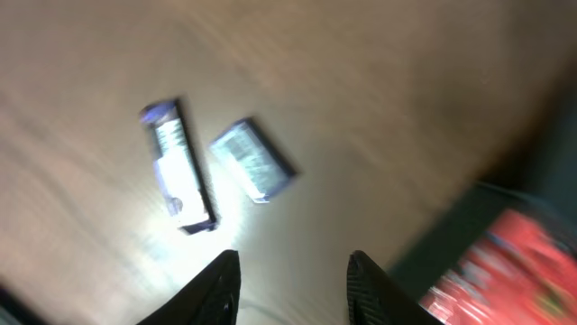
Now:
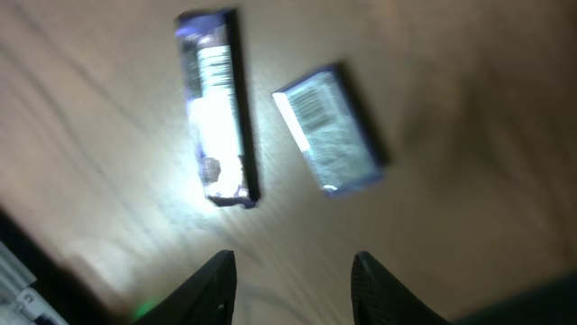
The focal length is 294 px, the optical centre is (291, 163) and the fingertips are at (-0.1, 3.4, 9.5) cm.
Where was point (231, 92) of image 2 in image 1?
[185, 148]
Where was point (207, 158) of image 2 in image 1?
[174, 198]
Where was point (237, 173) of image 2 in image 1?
[199, 203]
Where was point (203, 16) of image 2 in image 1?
[158, 105]
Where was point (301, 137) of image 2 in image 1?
[233, 167]
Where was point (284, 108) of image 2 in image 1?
[218, 151]
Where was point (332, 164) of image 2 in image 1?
[258, 180]
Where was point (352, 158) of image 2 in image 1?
[270, 173]
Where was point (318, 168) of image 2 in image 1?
[249, 185]
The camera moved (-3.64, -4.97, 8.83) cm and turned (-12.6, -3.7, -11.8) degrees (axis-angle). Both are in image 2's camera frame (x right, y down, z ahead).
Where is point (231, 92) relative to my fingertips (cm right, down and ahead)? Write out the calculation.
In image 1: (185, 148)
Lens distortion: small
Without the rotation = (185, 148) rotated by (12.6, 3.7, 11.8) degrees = (214, 62)
Shift in y = 62 - 92 = -30 px
Pixels from centre = 62 - 163 = -101 px
Depth = (focal length × move down - pixels from centre × move ahead) / shift = (294 × (-4.97) - (-101) × 8.83) / (-30) = (-1461.18 - (-891.83)) / (-30) = -569.35 / (-30) = 19.0 cm
Right of the camera = (x - centre x) × depth / focal length = (231 - 291) × 19.0 / 294 = -3.9 cm
Down from the camera = (y - centre y) × depth / focal length = (92 - 163) × 19.0 / 294 = -4.6 cm
From the fingertips = (right, down, depth) - fingertips = (-3.9, -4.6, 19.0) - (-0.1, 3.4, 9.5) = (-3.8, -8.0, 9.5) cm
Is that point where the fingertips would close? no
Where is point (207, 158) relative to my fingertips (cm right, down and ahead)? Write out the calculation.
In image 1: (174, 198)
Lens distortion: small
Without the rotation = (174, 198) rotated by (12.6, 3.7, 11.8) degrees = (197, 111)
Shift in y = 111 - 158 = -47 px
Pixels from centre = 111 - 163 = -52 px
Depth = (focal length × move down - pixels from centre × move ahead) / shift = (294 × (-4.97) - (-52) × 8.83) / (-47) = (-1461.18 - (-459.16)) / (-47) = -1002.02 / (-47) = 21.3 cm
Right of the camera = (x - centre x) × depth / focal length = (207 - 291) × 21.3 / 294 = -6.1 cm
Down from the camera = (y - centre y) × depth / focal length = (158 - 163) × 21.3 / 294 = -0.4 cm
From the fingertips = (right, down, depth) - fingertips = (-6.1, -0.4, 21.3) - (-0.1, 3.4, 9.5) = (-6.0, -3.8, 11.8) cm
Is that point where the fingertips would close? no
